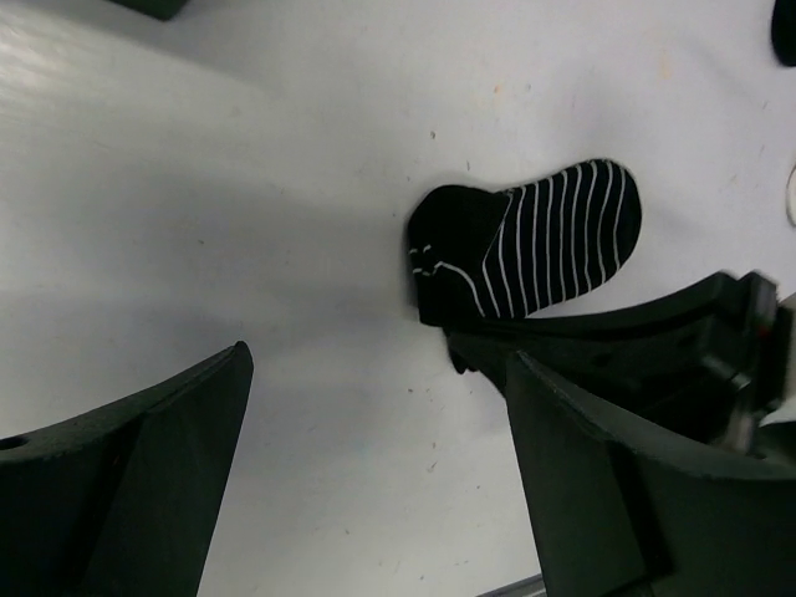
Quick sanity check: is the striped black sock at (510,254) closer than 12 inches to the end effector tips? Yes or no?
yes

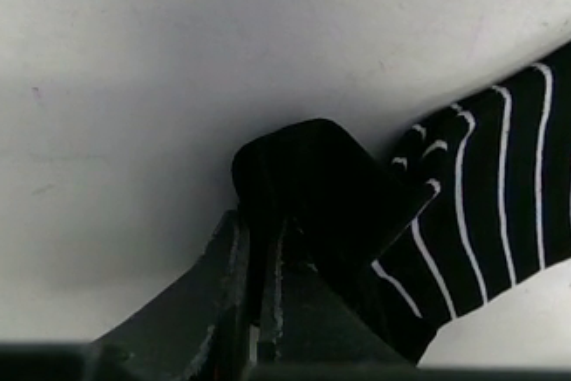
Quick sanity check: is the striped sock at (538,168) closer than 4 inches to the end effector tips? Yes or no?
yes

